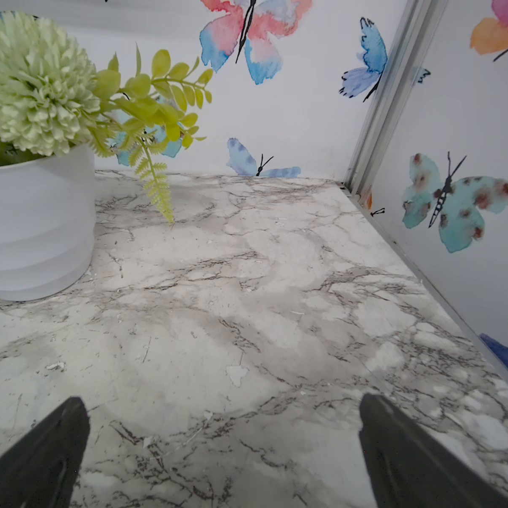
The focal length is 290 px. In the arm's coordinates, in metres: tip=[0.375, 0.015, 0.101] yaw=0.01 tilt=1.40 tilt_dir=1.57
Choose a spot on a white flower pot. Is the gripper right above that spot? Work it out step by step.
White flower pot: at (2, 229)
Spot straight below the gripper: below the image
Offset right in the image ≈ -0.137 m
Offset up in the image ≈ 0.104 m
Image right, in the arm's axes = (cos(yaw), sin(yaw)) = (cos(0.01), sin(0.01)) = (1.000, 0.010)
Image up, in the arm's axes = (-sin(yaw), cos(yaw)) = (-0.010, 1.000)
Move = offset right · image right + offset up · image up = -0.137 · (1.000, 0.010) + 0.104 · (-0.010, 1.000) = (-0.138, 0.103) m
Target = tip + move = (0.375, 0.015) + (-0.138, 0.103) = (0.237, 0.118) m
Distance to move = √((-0.138)² + 0.103²) = 0.172 m
Lined up (within 0.02 m)? 0.172 ≥ 0.02, so no
